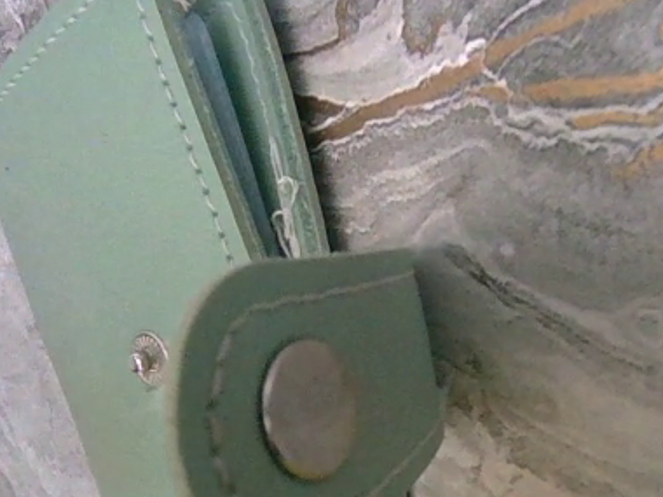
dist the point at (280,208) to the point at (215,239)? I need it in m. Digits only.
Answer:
0.009
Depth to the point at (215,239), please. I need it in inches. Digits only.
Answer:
3.6
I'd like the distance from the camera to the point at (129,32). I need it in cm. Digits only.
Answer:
9.4
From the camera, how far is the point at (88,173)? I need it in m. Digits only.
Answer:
0.108
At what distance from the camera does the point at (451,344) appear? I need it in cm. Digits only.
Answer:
8.0
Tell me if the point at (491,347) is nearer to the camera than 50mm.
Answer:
No.
